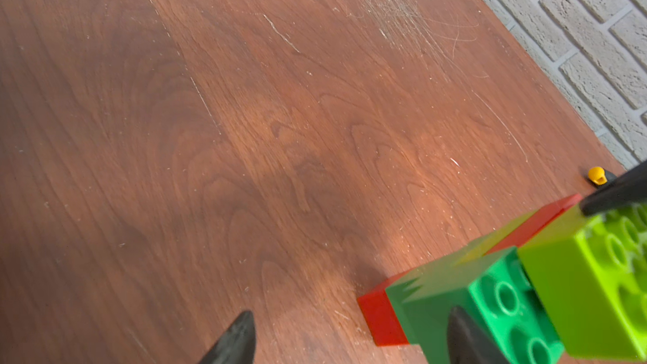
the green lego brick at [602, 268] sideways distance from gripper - 7.4 centimeters to the right
